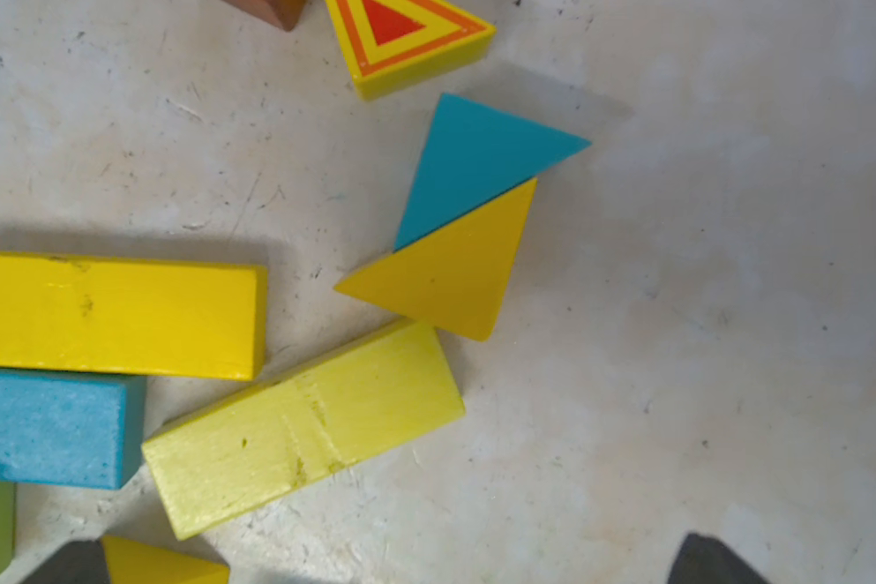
Input: If the gripper were to line up with the yellow block @ x=363, y=400, would it shift left or right?
Output: left
Input: Distance the end effector must still advance to draw even with the yellow block @ x=363, y=400 in m? Leave out the unit.
Output: 0.064
